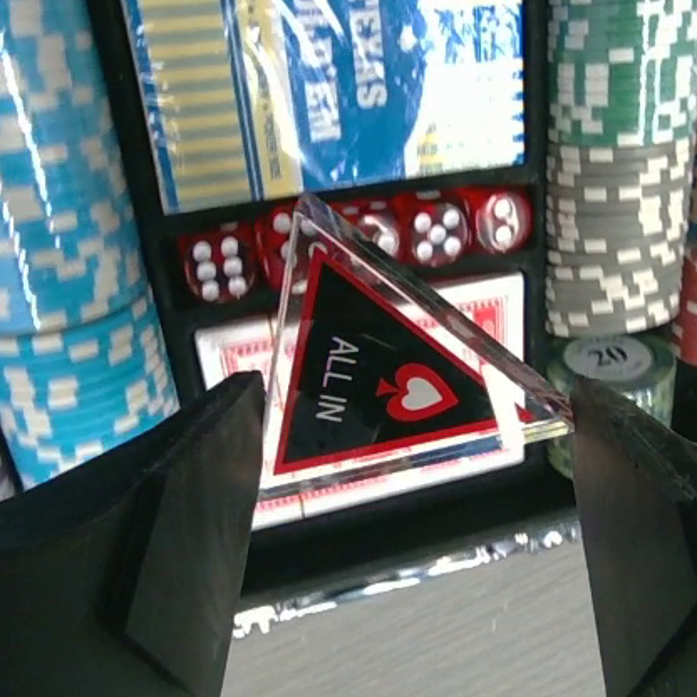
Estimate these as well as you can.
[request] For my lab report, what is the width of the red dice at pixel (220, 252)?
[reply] Just about 0.7 in.
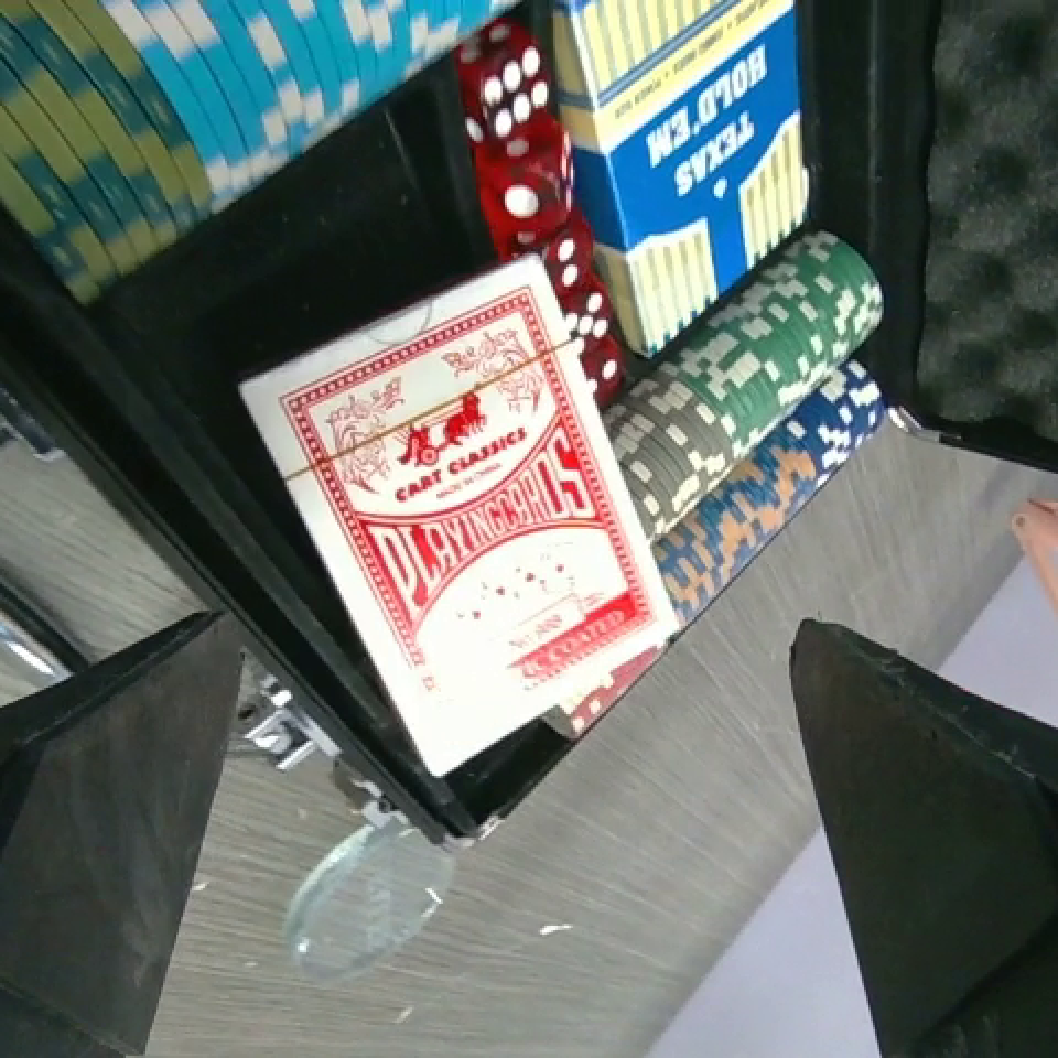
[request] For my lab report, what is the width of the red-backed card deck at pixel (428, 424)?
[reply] Just about 2.5 in.
